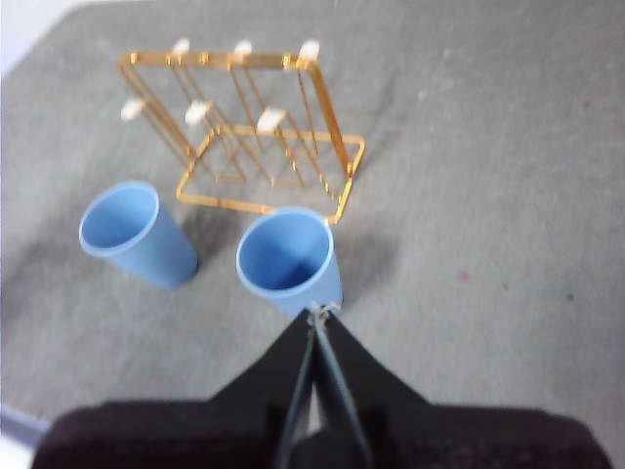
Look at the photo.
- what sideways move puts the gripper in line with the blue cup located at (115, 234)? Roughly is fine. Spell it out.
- twenty-two centimetres to the left
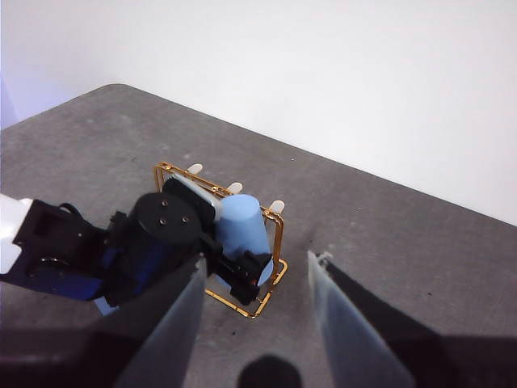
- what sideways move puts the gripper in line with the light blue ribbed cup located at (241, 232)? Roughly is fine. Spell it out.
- two centimetres to the left
